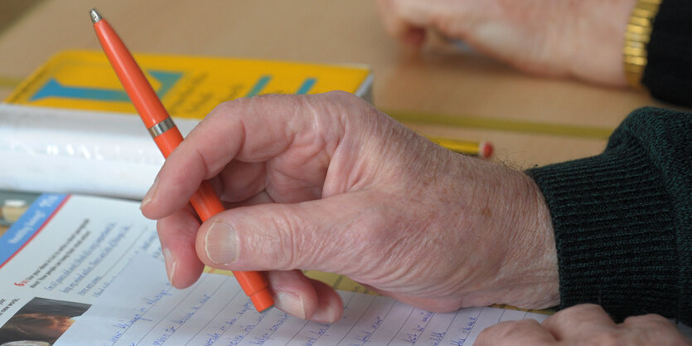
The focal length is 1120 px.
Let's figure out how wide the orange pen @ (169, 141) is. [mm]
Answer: It measures about 9 mm.
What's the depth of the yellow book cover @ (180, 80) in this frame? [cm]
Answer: The camera is 60.3 cm from the yellow book cover @ (180, 80).
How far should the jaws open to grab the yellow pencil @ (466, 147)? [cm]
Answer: Somewhere near 0.7 cm.
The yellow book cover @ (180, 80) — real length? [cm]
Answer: Probably 19.5 cm.
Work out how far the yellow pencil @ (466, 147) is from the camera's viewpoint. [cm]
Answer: Looks like 54.6 cm.
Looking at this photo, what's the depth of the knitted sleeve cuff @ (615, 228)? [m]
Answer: Maybe 0.451 m.
